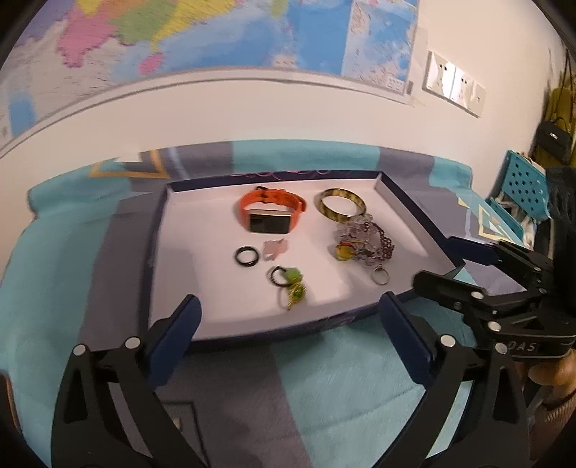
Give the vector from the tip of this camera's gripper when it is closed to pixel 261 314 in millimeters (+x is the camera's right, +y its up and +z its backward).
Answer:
(-21, -28, -30)

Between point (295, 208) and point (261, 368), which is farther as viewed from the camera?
point (295, 208)

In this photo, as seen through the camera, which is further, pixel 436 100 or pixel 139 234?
pixel 436 100

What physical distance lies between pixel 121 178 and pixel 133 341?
11.92 inches

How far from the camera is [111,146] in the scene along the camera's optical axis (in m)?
0.24

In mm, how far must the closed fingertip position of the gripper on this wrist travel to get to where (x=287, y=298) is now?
46

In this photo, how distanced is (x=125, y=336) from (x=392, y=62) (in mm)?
496

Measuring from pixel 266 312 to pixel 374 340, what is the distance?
0.09 m

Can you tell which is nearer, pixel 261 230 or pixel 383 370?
pixel 383 370

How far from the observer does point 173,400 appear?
10.1 centimetres

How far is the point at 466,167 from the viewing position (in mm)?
445

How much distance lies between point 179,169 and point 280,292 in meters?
0.23

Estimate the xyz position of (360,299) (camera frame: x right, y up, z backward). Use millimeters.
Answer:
(62, -58, -179)

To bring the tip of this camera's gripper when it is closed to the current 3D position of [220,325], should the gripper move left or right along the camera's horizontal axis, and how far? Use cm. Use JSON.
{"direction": "left", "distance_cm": 5.0}

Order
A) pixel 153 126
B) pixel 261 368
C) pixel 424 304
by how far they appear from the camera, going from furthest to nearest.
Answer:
pixel 153 126, pixel 424 304, pixel 261 368

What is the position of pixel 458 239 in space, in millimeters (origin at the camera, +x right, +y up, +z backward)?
(161, -6, -165)

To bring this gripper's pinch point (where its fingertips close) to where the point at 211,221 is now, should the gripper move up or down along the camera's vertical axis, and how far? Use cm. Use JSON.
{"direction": "up", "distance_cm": 4.7}

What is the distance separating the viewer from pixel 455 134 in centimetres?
38.3

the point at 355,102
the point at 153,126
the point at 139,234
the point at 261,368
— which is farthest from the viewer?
the point at 355,102

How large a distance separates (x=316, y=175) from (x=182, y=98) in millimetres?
216

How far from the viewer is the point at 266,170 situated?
32.2 cm

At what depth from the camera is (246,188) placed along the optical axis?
0.26 metres

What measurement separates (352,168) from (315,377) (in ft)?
1.07

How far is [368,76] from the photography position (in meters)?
0.28

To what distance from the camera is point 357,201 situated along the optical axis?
279mm

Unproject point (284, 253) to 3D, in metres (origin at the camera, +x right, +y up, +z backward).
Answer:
(-0.004, -0.020, -0.207)

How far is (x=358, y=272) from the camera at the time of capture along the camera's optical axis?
0.20 metres
